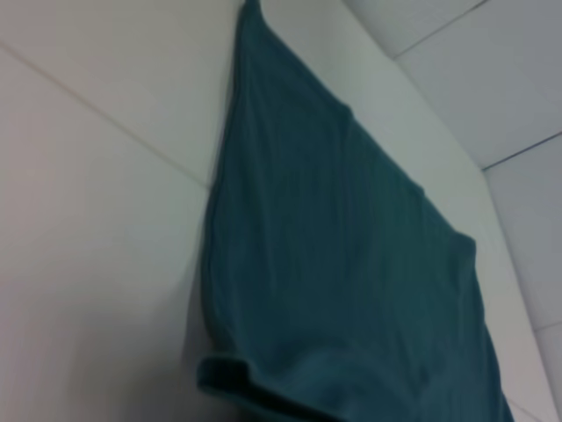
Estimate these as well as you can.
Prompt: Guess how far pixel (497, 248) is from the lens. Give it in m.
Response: 1.002 meters.

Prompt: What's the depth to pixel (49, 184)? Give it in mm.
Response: The camera is 278 millimeters from pixel (49, 184).

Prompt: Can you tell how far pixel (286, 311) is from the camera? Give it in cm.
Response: 38.8 centimeters from the camera.

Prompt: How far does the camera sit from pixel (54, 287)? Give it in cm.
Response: 25.6 centimeters.

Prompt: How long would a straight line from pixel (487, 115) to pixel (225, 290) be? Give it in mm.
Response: They're about 870 millimeters apart.

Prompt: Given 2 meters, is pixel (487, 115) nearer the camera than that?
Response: yes

